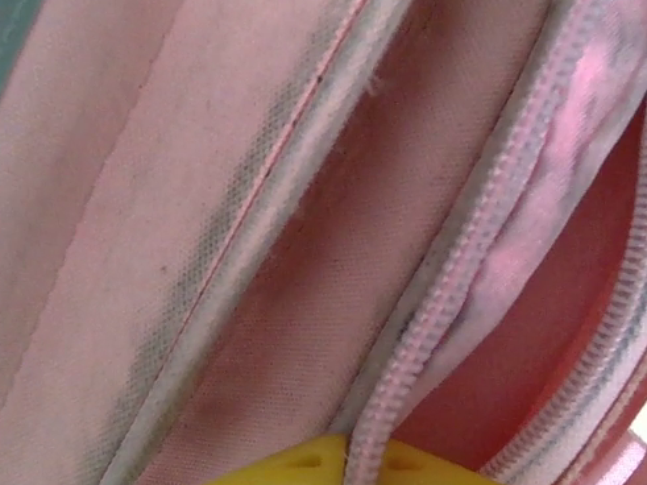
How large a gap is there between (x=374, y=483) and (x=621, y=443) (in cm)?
6.2

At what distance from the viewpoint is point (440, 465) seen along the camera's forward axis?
0.248ft

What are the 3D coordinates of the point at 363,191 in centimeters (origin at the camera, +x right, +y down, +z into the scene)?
(0.7, -0.8, 8.6)

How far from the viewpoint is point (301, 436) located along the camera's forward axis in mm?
94

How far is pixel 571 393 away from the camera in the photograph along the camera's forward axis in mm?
91

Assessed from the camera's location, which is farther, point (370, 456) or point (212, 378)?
point (212, 378)

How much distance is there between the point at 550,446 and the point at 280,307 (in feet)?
0.184

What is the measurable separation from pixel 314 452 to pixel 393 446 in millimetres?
13

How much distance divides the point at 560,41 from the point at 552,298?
4.9 cm

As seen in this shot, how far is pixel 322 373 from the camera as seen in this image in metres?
0.091

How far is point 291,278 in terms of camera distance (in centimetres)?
9.3

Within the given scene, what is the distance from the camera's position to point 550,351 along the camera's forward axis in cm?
9.9

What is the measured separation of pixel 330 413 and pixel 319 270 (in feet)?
0.083

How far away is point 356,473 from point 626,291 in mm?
58

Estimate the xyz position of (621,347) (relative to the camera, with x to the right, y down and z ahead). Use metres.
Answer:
(0.053, 0.018, 0.088)

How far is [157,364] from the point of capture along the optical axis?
91 millimetres

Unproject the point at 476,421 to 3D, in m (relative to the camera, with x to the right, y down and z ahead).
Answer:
(0.031, 0.036, 0.102)

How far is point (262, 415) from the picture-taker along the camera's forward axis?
96 mm

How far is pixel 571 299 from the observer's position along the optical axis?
97 millimetres

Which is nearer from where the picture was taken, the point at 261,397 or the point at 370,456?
the point at 370,456
